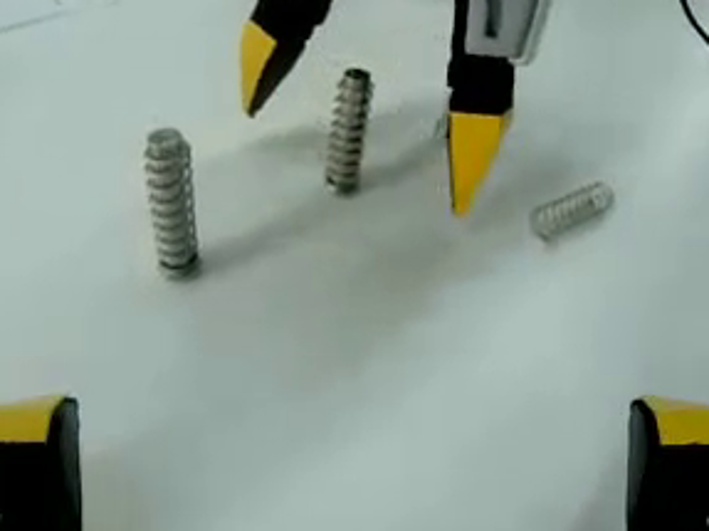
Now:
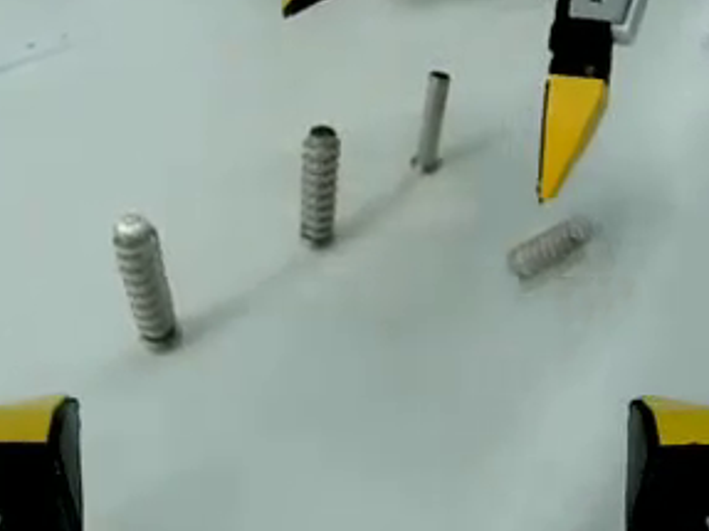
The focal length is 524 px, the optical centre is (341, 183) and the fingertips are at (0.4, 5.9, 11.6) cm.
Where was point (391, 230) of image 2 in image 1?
[416, 182]
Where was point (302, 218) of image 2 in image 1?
[329, 161]
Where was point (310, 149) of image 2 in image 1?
[343, 90]
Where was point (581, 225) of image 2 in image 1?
[604, 193]
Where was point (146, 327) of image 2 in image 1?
[167, 252]
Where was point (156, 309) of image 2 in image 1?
[180, 233]
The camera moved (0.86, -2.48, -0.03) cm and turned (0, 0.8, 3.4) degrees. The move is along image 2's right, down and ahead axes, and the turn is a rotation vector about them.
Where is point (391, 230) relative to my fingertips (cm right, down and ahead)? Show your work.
Match in image 1: (416, 182)
Lens distortion: small
Without the rotation = (416, 182) rotated by (0, -0.8, -3.4) degrees = (408, 178)
Parallax in y = 178 − 230 = -52 px
Pixels from centre = 178 − 183 = -5 px
Depth = (focal length × move down − pixels from centre × move ahead) / parallax = (524 × (-2.48) − (-5) × (-0.03)) / (-52) = (-1299.52 − 0.15) / (-52) = -1299.67 / (-52) = 25.0 cm
Right of the camera = (x − centre x) × depth / focal length = (391 − 341) × 25.0 / 524 = 2.4 cm
Down from the camera = (y − centre y) × depth / focal length = (230 − 183) × 25.0 / 524 = 2.2 cm
From the fingertips = (right, down, depth) − fingertips = (2.4, 2.2, 25.0) − (0.4, 5.9, 11.6) = (2.0, -3.7, 13.4) cm
If I closed now, would that point be between the fingertips? no
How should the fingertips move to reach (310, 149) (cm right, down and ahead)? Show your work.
Match in image 1: (343, 90)
Lens distortion: small
Without the rotation = (343, 90) rotated by (0, -0.8, -3.4) degrees = (330, 90)
Parallax in y = 90 − 149 = -59 px
Pixels from centre = 90 − 183 = -93 px
Depth = (focal length × move down − pixels from centre × move ahead) / parallax = (524 × (-2.48) − (-93) × (-0.03)) / (-59) = (-1299.52 − 2.79) / (-59) = -1302.31 / (-59) = 22.1 cm
Right of the camera = (x − centre x) × depth / focal length = (310 − 341) × 22.1 / 524 = -1.3 cm
Down from the camera = (y − centre y) × depth / focal length = (149 − 183) × 22.1 / 524 = -1.4 cm
From the fingertips = (right, down, depth) − fingertips = (-1.3, -1.4, 22.1) − (0.4, 5.9, 11.6) = (-1.7, -7.3, 10.5) cm
If I closed now, would that point be between the fingertips? no
